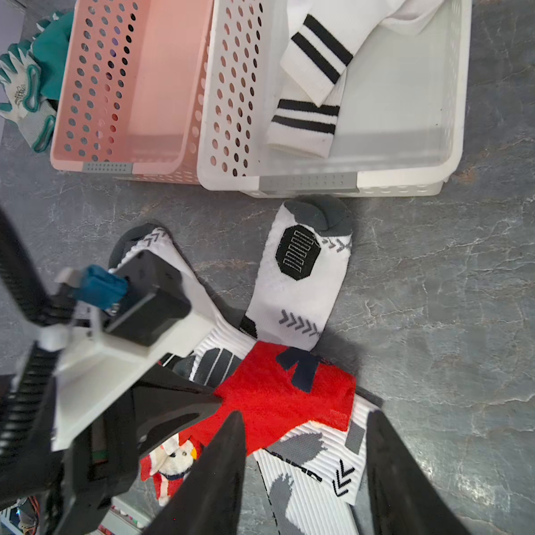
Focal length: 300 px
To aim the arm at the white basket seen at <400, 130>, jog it 9 cm right and 6 cm up.
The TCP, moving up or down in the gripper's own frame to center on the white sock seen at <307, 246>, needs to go 3 cm down.
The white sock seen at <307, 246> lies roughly 21 cm from the fingertips.
